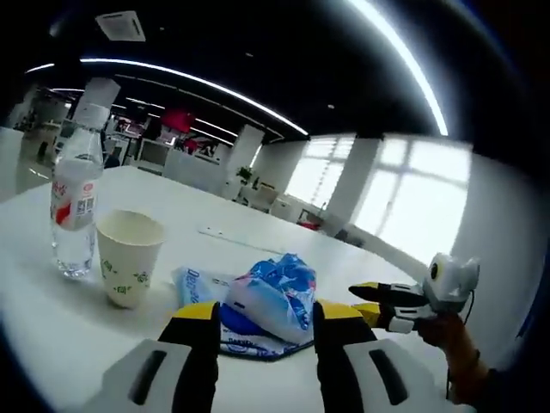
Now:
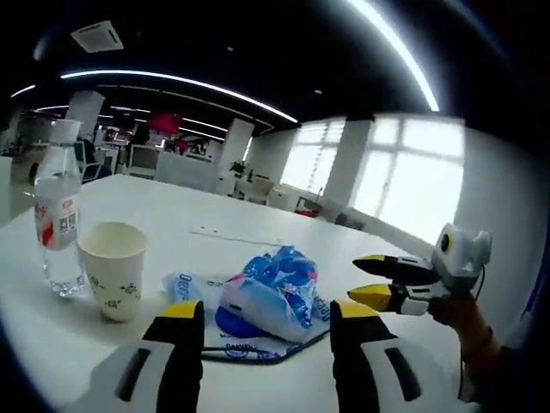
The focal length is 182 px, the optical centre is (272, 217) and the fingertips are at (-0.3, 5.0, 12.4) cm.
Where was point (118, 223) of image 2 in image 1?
[136, 212]
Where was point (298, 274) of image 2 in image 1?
[299, 280]
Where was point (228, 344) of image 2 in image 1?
[230, 338]
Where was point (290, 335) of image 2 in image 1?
[289, 335]
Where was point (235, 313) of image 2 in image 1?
[239, 311]
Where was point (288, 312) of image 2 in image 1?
[289, 314]
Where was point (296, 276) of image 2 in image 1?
[297, 282]
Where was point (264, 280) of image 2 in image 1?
[270, 281]
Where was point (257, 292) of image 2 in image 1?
[262, 293]
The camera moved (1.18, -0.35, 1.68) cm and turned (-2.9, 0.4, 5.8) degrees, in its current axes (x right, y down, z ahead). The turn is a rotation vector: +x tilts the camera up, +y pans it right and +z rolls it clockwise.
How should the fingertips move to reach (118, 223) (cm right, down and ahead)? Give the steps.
Match in image 1: (136, 212)
Lens distortion: too large to triangulate
Depth ~ 13.7 cm
Right of the camera ~ -15.9 cm
Down from the camera ~ 0.6 cm
From the fingertips = (right, down, depth) - fingertips = (-15.9, 0.6, 13.7) - (-0.3, 5.0, 12.4) = (-15.6, -4.4, 1.3) cm
Is that point where the fingertips would close? no
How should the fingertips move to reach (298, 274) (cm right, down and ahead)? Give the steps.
Match in image 1: (299, 280)
Lens distortion: small
Without the rotation = (299, 280) rotated by (2.9, -0.4, -5.8) degrees = (303, 267)
Disparity in y = 267 - 274 = -7 px, too small to triangulate
Depth ~ 23.6 cm
Right of the camera ~ 3.5 cm
Down from the camera ~ 7.7 cm
From the fingertips = (right, down, depth) - fingertips = (3.5, 7.7, 23.6) - (-0.3, 5.0, 12.4) = (3.8, 2.7, 11.2) cm
Is that point where the fingertips would close? no
